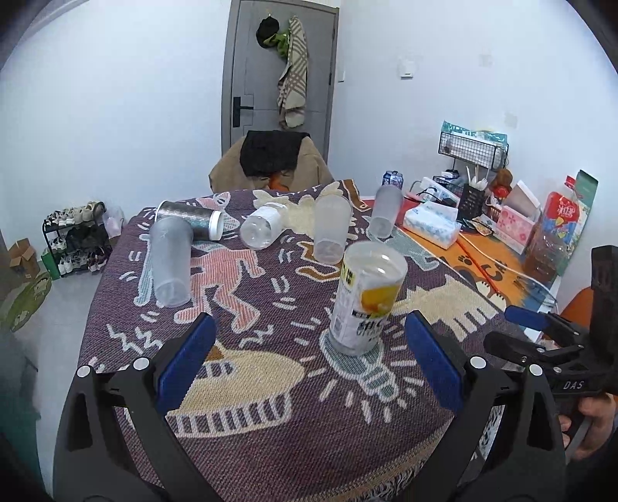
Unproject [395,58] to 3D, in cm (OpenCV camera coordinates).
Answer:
(51.4, -112.1, 100.4)

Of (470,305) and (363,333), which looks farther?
(470,305)

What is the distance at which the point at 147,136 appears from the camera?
1287 millimetres

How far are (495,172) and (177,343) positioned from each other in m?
0.962

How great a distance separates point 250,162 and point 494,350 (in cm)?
113.8

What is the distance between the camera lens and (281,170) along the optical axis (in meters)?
1.072

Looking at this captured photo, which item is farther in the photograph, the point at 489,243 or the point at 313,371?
the point at 489,243

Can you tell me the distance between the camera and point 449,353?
73 millimetres

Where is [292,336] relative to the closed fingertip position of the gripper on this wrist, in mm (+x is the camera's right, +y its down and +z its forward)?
(-21, 78, 156)

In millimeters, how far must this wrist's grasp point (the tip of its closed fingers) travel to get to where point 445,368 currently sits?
80

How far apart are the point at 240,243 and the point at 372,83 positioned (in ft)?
4.721

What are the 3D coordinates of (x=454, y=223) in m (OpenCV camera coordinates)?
(0.362, -0.061, 0.512)

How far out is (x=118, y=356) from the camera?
204 mm

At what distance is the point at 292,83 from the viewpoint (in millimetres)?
1416

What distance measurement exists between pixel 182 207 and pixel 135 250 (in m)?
0.138

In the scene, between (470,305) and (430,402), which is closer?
(430,402)

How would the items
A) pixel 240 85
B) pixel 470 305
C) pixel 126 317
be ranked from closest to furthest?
pixel 126 317
pixel 470 305
pixel 240 85

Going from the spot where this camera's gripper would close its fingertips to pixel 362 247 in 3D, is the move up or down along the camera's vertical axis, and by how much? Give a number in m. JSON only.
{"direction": "up", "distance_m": 0.035}

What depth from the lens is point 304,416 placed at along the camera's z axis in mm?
198

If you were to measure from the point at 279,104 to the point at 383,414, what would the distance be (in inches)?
73.14

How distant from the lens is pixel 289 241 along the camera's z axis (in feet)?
1.618

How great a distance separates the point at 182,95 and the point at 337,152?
130.7 cm

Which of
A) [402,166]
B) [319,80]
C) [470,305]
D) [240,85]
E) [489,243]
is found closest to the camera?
[470,305]

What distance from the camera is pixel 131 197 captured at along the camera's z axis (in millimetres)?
1444

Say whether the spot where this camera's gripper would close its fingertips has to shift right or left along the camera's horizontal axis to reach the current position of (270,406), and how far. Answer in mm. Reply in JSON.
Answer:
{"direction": "left", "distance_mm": 40}

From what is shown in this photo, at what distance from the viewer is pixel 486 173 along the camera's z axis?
633 mm

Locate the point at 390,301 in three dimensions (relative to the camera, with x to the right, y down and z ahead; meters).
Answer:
(0.077, 0.051, 0.213)
